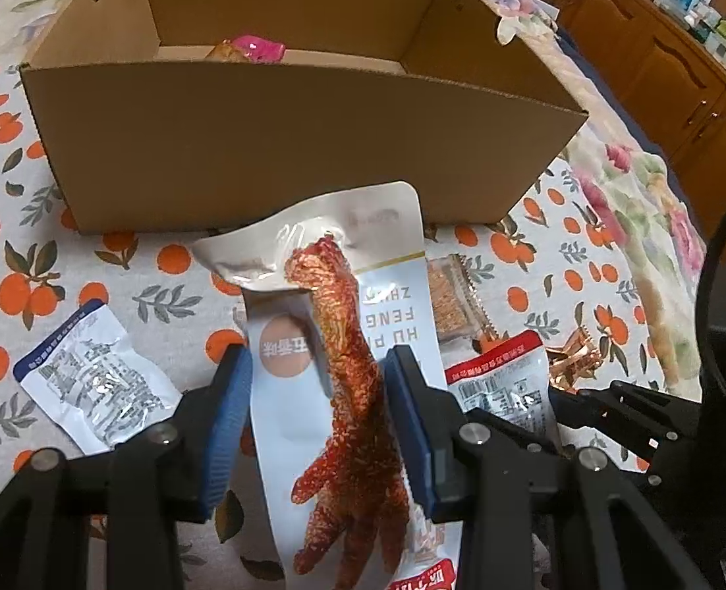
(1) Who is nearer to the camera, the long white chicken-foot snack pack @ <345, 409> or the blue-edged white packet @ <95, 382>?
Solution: the long white chicken-foot snack pack
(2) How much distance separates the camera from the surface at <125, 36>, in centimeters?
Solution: 21.9 cm
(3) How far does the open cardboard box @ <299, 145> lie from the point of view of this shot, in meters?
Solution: 0.182 m
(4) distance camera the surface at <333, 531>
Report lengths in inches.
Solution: 4.6 in
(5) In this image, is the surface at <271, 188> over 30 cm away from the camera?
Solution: no
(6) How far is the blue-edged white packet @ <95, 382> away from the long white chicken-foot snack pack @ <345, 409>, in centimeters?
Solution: 12.4 cm
